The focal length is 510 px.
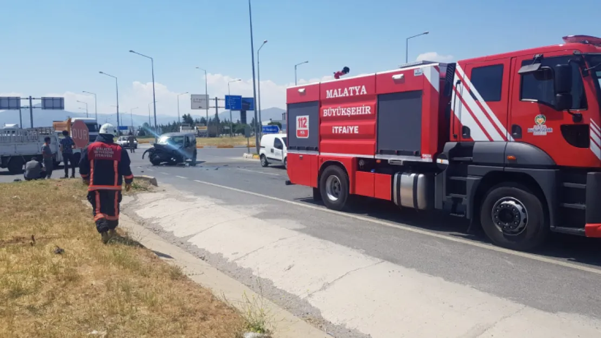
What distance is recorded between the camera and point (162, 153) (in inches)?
1123

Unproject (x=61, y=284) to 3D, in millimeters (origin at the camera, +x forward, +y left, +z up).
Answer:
(5500, 2566, -1241)

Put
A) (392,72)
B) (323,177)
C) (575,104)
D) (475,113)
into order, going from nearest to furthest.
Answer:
(575,104), (475,113), (392,72), (323,177)

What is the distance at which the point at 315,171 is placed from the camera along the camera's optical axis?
12070mm

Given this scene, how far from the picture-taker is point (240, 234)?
8750 millimetres

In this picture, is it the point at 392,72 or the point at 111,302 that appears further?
the point at 392,72

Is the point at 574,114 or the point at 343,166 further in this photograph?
the point at 343,166

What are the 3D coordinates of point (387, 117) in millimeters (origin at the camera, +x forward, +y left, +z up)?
(9812, -1678, 998)

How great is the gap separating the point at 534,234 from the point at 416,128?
2.85 meters

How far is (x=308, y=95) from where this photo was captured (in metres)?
12.1

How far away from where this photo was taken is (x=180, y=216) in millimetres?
10852

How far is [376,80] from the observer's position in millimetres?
10055

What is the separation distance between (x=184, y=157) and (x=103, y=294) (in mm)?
24213

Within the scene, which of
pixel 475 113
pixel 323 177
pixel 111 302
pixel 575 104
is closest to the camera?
pixel 111 302

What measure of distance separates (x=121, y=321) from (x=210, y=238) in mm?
4525

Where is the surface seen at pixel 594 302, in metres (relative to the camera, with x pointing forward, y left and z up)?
(5.25, -3.02, -1.37)

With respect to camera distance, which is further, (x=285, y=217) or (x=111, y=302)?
(x=285, y=217)

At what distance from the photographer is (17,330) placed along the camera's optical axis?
13.5 feet

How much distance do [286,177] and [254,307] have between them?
14798 mm

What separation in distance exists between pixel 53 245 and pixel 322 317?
424 centimetres

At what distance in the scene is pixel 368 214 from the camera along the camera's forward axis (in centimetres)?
1084

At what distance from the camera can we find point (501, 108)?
7691 mm

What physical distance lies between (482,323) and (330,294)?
175 cm
